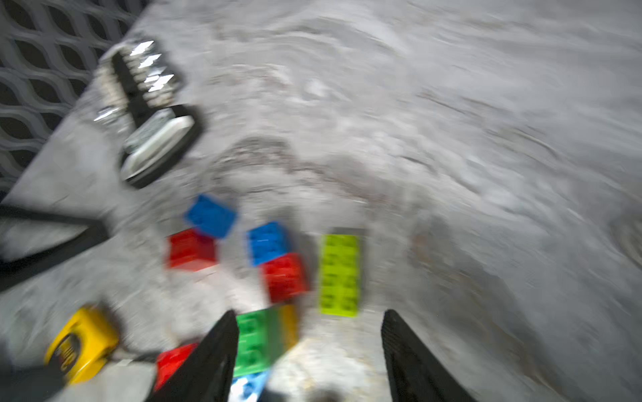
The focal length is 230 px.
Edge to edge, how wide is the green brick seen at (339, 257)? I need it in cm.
Roughly 3.4 cm
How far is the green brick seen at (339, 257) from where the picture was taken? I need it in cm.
Roughly 20.3 cm
